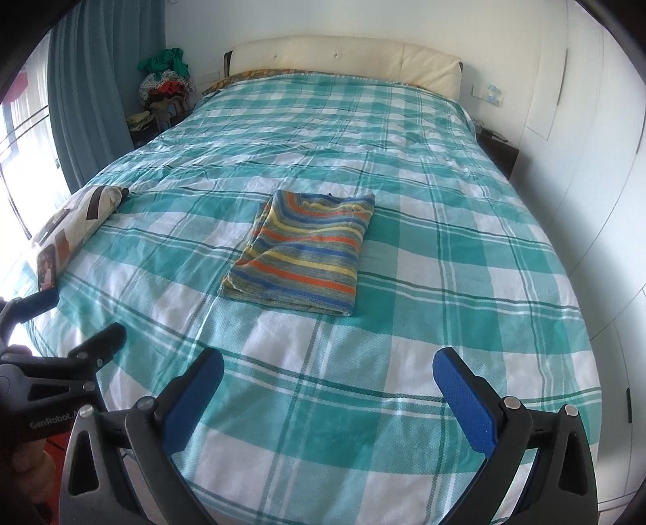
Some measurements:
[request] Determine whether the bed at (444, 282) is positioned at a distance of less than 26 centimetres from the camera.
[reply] no
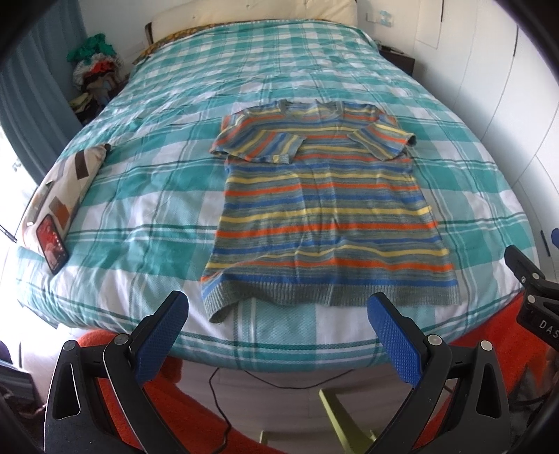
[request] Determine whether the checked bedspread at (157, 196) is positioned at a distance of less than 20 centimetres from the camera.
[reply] no
